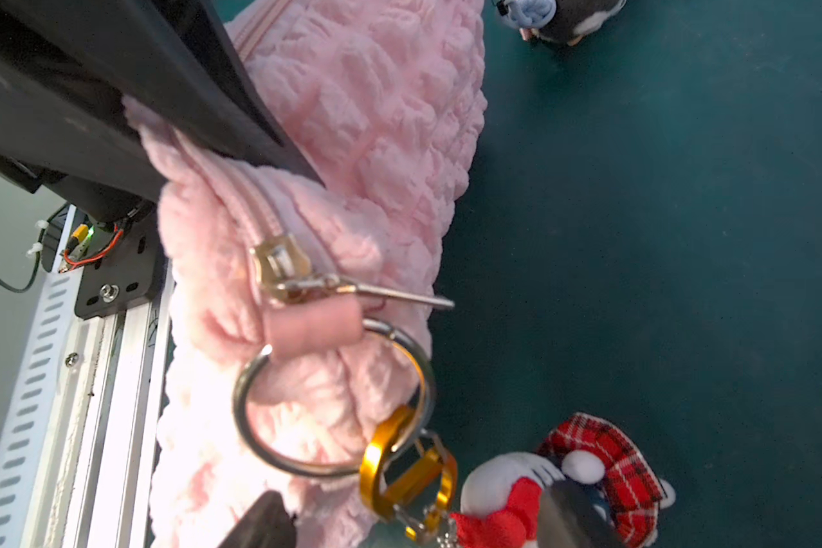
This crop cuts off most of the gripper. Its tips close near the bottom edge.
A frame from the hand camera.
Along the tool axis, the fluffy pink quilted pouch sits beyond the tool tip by 93 millimeters.
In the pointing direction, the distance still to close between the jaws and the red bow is 30 millimeters.
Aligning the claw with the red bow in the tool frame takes 31 millimeters right and 46 millimeters down.
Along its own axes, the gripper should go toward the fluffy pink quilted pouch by 15 millimeters left and 89 millimeters up.
